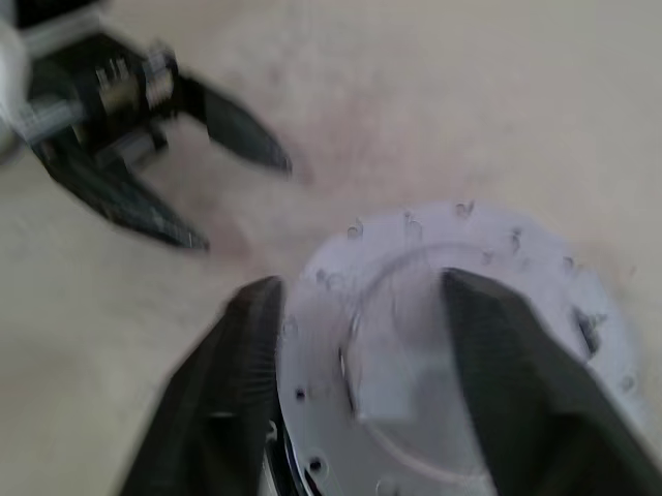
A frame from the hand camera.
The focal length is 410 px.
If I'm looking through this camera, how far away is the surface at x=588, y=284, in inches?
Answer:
approx. 4.6 in
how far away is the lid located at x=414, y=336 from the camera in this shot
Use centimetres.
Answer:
approx. 10.1 cm
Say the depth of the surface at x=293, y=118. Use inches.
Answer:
approx. 11.1 in
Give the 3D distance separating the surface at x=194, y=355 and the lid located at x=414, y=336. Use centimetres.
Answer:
approx. 5.4 cm
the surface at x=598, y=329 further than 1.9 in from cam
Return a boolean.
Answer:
true
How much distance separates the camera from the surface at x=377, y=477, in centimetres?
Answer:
approx. 9.3 cm
